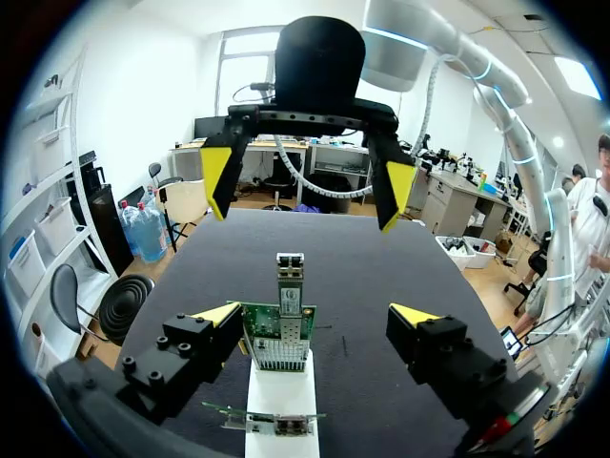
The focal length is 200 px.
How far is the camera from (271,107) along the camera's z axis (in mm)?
136

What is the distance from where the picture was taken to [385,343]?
0.836 ft

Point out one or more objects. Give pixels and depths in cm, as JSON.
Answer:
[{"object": "silver optical module", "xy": [291, 279], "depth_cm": 12.2}, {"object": "green network card", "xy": [277, 340], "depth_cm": 15.4}]

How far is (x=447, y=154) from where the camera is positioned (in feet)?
5.222

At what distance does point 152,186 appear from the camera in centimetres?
154.3

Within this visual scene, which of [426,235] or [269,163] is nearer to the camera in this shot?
[426,235]

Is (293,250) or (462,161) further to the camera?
(462,161)

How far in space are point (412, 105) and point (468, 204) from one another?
1809 mm

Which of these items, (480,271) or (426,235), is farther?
(480,271)

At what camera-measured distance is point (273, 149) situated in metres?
2.003

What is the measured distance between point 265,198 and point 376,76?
2477 mm

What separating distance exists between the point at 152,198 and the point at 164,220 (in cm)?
24.4

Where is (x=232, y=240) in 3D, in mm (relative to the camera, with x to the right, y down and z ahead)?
(-190, 18, 437)

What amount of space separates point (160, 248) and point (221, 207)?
1741 mm

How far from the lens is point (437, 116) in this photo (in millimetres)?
2194

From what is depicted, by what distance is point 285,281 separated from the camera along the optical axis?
12.2 centimetres

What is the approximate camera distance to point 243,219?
1.712 ft

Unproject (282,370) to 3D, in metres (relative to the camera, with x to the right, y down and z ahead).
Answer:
(-0.038, 0.164, 0.197)
